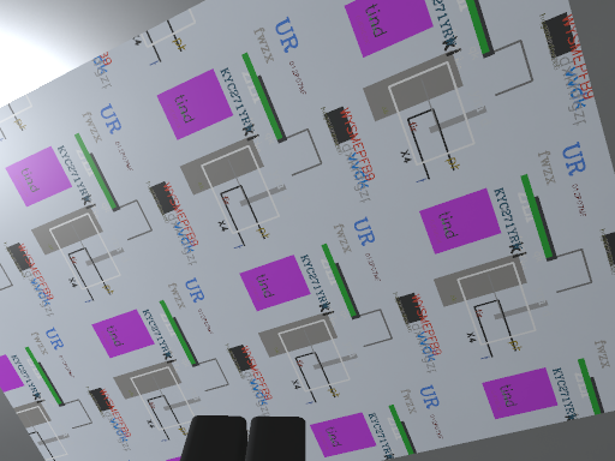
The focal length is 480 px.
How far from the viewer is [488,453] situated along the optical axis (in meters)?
0.213

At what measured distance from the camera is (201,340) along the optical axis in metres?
0.220

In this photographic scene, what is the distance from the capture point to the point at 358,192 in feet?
0.617

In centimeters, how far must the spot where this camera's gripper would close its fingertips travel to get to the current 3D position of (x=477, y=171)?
13.3

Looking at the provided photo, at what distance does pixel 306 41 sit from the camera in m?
0.175

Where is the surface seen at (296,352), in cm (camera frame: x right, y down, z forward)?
(-0.5, 5.4, 21.3)

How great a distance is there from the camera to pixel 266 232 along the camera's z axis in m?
0.199

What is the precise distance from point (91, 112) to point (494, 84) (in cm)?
15.7

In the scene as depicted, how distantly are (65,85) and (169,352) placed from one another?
4.90 inches

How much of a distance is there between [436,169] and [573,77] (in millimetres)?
55

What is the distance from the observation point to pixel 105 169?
203mm

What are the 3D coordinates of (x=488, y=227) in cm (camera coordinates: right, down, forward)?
(6.9, -0.1, 18.4)

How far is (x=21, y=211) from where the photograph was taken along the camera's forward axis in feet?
0.707

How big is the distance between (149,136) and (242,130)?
0.039 m

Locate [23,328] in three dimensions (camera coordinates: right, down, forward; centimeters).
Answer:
(-13.9, 4.8, 23.4)

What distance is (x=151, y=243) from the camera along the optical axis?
0.687 ft

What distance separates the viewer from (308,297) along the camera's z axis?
0.205 metres

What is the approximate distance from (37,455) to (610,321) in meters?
0.286

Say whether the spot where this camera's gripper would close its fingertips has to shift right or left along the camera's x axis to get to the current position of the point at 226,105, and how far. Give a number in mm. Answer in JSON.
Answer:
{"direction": "left", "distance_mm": 21}

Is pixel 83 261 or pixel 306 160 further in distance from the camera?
pixel 83 261

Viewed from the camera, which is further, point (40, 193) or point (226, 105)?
point (40, 193)

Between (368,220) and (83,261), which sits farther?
(83,261)

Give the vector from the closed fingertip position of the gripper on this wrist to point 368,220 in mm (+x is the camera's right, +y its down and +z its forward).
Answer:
(34, -41, 106)

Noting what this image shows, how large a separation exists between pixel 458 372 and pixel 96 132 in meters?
0.182
